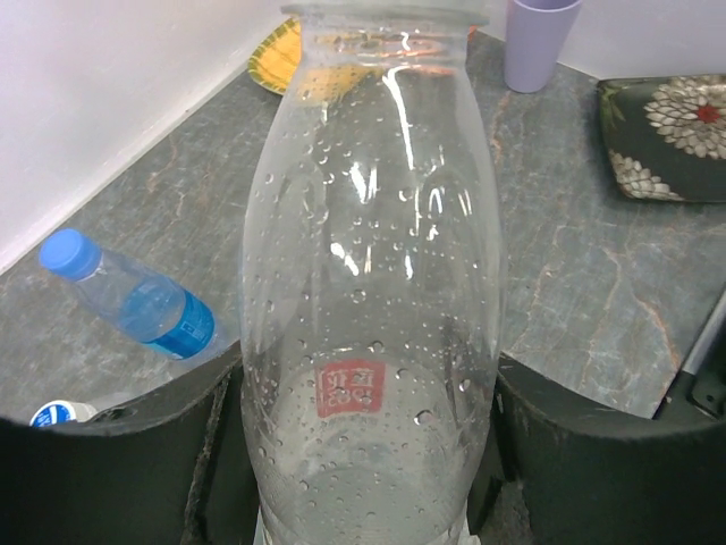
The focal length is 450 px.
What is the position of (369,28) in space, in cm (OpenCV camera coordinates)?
(0.0, -3.9, 6.9)

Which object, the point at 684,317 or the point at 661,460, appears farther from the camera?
the point at 684,317

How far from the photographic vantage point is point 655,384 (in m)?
0.427

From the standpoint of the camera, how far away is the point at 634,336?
44.9cm

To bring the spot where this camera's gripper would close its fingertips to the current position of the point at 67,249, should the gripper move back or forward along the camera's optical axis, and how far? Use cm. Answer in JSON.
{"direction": "forward", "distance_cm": 15.0}

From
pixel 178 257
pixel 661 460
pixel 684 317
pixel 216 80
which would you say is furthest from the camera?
pixel 216 80

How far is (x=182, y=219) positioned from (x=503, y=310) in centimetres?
41.6

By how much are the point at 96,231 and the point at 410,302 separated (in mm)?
633

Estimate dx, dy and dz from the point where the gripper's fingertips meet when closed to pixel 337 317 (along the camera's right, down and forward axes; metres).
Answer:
(-0.004, -0.011, -0.074)

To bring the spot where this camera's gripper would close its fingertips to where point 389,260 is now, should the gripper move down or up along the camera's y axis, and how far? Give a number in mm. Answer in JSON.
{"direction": "up", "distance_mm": 21}

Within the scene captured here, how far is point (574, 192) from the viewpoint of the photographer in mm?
533

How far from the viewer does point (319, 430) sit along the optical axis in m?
0.078

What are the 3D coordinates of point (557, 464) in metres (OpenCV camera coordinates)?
(0.027, 0.027, 0.062)

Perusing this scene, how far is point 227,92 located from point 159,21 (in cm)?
12.5

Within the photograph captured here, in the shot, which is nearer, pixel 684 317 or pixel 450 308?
pixel 450 308

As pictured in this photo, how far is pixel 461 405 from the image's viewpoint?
83 millimetres

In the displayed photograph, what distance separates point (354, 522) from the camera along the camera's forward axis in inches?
3.23

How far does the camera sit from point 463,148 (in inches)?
3.08

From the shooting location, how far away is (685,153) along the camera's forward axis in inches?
20.77

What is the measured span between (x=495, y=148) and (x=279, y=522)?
0.561 meters

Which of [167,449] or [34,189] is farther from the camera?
[34,189]

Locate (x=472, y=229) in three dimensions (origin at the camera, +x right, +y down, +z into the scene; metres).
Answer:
(0.018, -0.008, 0.080)

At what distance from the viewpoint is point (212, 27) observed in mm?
655

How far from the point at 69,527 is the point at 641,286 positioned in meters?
0.534

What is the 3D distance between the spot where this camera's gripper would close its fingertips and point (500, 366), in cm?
5.7

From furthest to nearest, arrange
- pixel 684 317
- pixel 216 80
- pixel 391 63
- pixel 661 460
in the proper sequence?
pixel 216 80, pixel 684 317, pixel 391 63, pixel 661 460

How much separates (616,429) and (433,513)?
0.130 feet
